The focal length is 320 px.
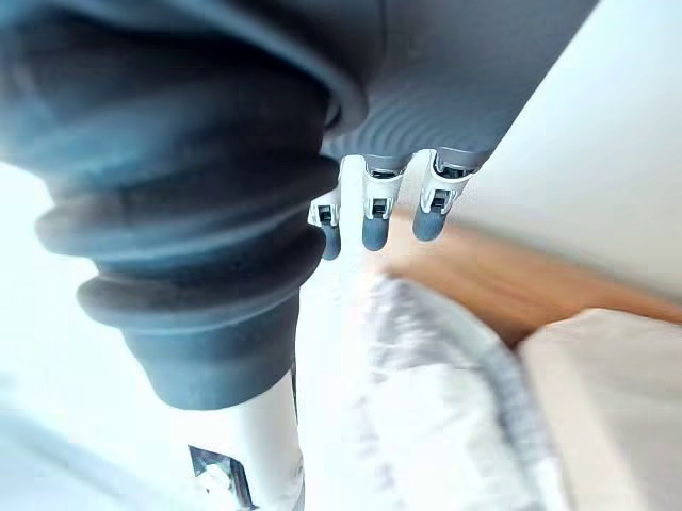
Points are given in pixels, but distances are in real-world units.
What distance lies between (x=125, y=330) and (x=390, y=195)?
0.421 ft

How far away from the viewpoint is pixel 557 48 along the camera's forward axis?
0.06 metres

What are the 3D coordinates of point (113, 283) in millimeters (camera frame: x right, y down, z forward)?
(-40, 3, 58)

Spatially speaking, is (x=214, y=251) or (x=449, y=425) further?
(x=449, y=425)

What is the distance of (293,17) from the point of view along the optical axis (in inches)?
1.73

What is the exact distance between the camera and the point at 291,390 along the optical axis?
3.38 inches

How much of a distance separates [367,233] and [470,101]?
11.3 centimetres

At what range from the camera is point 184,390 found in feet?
0.23

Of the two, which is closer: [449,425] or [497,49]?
[497,49]

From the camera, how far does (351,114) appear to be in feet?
0.22

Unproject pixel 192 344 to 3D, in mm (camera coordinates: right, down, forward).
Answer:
(-28, 15, 63)

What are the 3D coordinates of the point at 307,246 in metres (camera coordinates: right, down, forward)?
(-0.006, -0.005, 0.069)

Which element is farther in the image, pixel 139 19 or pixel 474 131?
pixel 474 131

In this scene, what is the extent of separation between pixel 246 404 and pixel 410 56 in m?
0.08

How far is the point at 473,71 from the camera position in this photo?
65mm

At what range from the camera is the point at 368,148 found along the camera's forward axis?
0.09 meters

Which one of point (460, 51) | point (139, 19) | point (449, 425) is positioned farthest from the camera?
point (449, 425)

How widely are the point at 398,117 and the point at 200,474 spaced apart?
0.10 meters

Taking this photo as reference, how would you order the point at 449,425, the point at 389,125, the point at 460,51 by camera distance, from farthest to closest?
1. the point at 449,425
2. the point at 389,125
3. the point at 460,51

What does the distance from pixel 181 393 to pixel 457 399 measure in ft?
1.11

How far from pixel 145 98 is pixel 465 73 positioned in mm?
60

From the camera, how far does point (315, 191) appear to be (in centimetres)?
6.3

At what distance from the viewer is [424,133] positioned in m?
0.09
